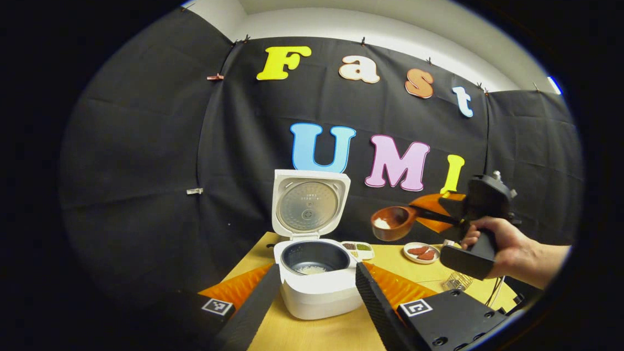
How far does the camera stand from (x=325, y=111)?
84.5 centimetres

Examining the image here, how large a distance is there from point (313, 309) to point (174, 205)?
0.77m

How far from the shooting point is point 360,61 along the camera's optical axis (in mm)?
802

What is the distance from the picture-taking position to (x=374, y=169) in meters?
0.86

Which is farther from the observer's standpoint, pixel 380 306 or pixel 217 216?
pixel 217 216

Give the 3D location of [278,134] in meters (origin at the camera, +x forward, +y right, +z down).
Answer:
(0.866, -0.171, -0.238)

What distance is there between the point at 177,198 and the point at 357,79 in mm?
1160

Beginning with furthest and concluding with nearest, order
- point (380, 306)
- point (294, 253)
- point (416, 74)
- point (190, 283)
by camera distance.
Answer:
point (416, 74), point (190, 283), point (294, 253), point (380, 306)

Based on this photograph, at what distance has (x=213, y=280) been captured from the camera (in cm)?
82.4

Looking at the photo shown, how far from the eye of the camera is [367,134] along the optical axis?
846 millimetres

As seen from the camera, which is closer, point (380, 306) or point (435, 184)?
point (380, 306)

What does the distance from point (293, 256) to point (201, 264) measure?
2.354ft

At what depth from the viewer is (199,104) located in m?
0.72

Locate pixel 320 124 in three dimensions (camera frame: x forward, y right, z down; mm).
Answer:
(853, 43, -292)

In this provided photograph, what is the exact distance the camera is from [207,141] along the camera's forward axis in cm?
81.5

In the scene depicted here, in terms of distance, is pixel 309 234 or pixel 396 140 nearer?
pixel 309 234

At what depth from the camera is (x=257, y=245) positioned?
2.381ft

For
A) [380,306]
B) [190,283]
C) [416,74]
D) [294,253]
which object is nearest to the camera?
[380,306]

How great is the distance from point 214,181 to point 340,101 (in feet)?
2.71

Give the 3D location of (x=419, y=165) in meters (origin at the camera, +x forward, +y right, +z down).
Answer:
(0.842, 0.586, -0.072)

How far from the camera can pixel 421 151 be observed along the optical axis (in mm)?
833

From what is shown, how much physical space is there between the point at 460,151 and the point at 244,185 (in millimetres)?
1332

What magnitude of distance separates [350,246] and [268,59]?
4.079 ft
